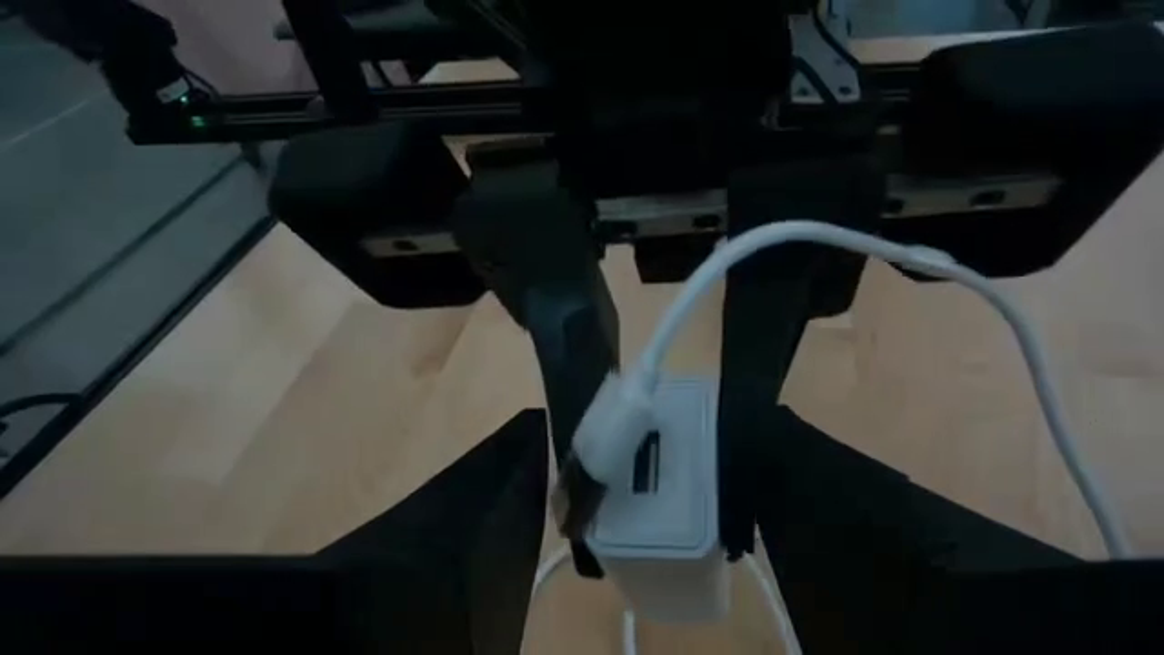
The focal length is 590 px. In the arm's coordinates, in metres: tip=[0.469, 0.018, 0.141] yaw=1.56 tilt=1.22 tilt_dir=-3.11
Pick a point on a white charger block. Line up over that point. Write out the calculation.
White charger block: pixel (652, 537)
Going straight down, the gripper lands at: (645, 428)
Gap right in the picture ~ -0.001 m
Gap up in the picture ~ -0.019 m
Picture right, in the arm's axes = (cos(yaw), sin(yaw)) = (cos(1.56), sin(1.56)) = (0.011, 1.000)
Picture up, in the arm's axes = (-sin(yaw), cos(yaw)) = (-1.000, 0.011)
Move = gap right * picture right + gap up * picture up = -0.001 * (0.011, 1.000) + (-0.019) * (-1.000, 0.011) = (0.019, -0.001) m
Goal = tip + move = (0.469, 0.018) + (0.019, -0.001) = (0.488, 0.017) m
Length of the move = sqrt(0.019**2 + (-0.001)**2) = 0.019 m
Lined up to begin with (within 0.02 m)? 0.019 < 0.02, so yes
